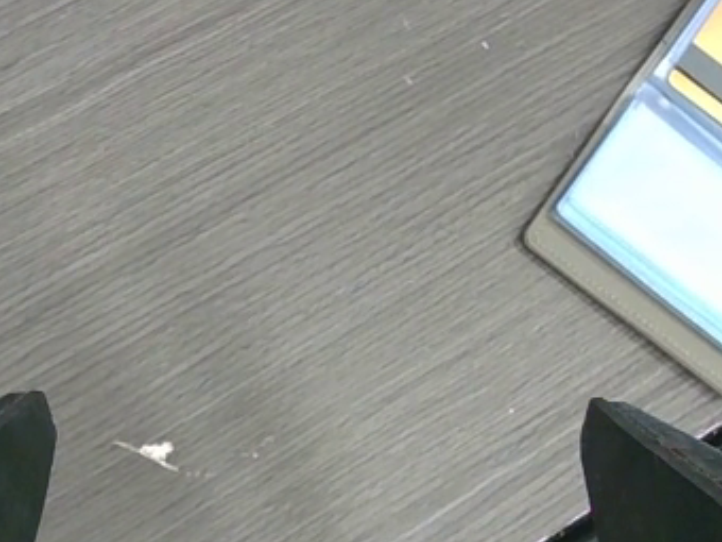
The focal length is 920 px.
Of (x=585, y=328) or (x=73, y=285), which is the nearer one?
(x=73, y=285)

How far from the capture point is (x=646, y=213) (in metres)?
0.348

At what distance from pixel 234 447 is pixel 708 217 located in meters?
0.196

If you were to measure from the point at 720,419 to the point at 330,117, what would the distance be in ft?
0.616

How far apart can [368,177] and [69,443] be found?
0.470ft

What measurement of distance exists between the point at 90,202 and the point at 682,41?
23.3 cm

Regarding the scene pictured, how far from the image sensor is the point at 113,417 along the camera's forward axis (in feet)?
1.036

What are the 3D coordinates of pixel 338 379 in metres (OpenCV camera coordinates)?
(-0.008, 0.039, 0.331)

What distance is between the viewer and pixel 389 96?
350mm

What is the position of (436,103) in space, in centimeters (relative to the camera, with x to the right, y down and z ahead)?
(2.8, -6.4, 35.3)

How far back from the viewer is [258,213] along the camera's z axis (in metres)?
0.335

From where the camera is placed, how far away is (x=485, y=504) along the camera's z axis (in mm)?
333

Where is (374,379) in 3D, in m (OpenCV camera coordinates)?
(0.005, 0.039, 0.333)

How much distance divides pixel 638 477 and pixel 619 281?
0.760ft

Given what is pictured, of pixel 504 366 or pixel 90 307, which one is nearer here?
pixel 90 307

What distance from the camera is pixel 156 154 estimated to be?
33.2cm

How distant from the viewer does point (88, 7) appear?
336 mm

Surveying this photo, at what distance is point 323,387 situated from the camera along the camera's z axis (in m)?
0.329

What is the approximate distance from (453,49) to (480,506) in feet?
0.565

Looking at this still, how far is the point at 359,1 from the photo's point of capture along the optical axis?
1.161ft
